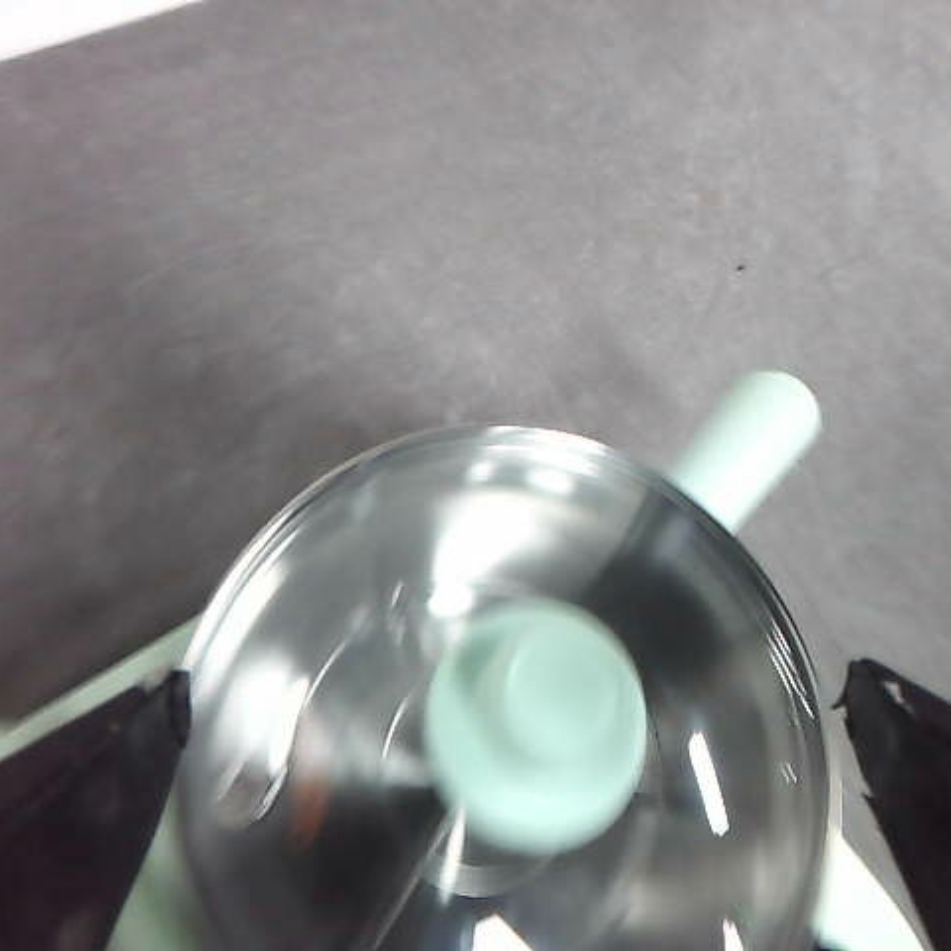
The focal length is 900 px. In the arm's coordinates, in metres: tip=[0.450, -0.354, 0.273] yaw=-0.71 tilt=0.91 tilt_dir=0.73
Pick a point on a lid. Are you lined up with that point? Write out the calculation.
Lid: at (506, 694)
Spot straight below the gripper: (466, 803)
Error right in the picture ≈ 0.006 m
Error up in the picture ≈ 0.017 m
Picture right, in the arm's axes = (cos(yaw), sin(yaw)) = (cos(-0.71), sin(-0.71)) = (0.758, -0.652)
Picture up, in the arm's axes = (-sin(yaw), cos(yaw)) = (0.652, 0.758)
Move = error right × picture right + error up × picture up = 0.006 × (0.758, -0.652) + 0.017 × (0.652, 0.758) = (0.016, 0.009) m
Target = tip + move = (0.450, -0.354) + (0.016, 0.009) = (0.466, -0.345) m
Length of the move = √(0.016² + 0.009²) = 0.018 m
Lined up (within 0.02 m)? 0.018 < 0.02, so yes
